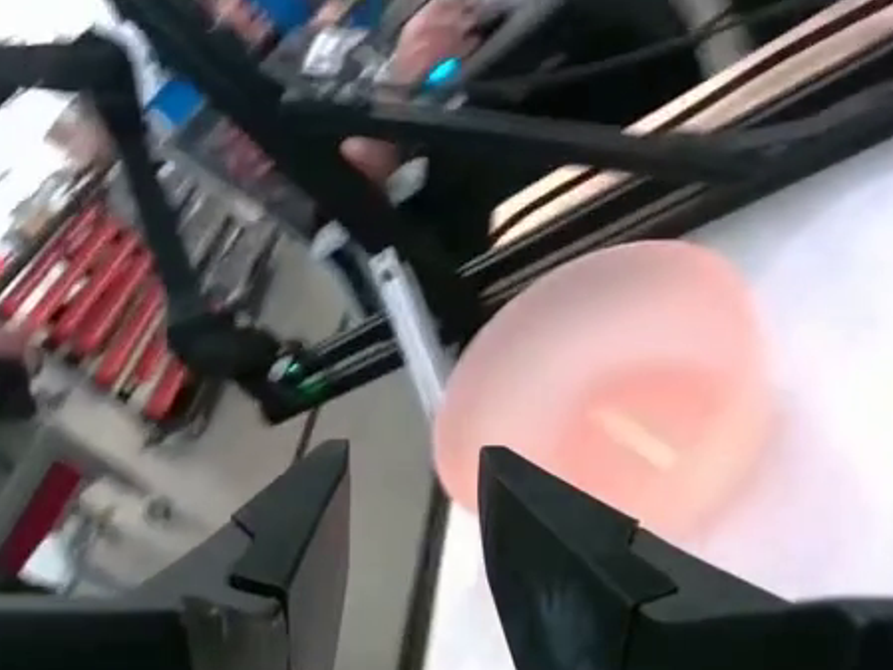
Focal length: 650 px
Quick one: lateral offset from the jaws to the salmon-pink bowl at (x=611, y=396)? Use inches. Answer in a sentence.

The side offset from the fingertips to the salmon-pink bowl at (x=611, y=396) works out to 5.4 inches to the right.

Along the approach vector, what's the offset from the TCP to the salmon-pink bowl at (x=611, y=396)? Use inches. Answer in a sentence.

The forward offset of the salmon-pink bowl at (x=611, y=396) from the gripper's fingertips along the approach axis is 9.6 inches.

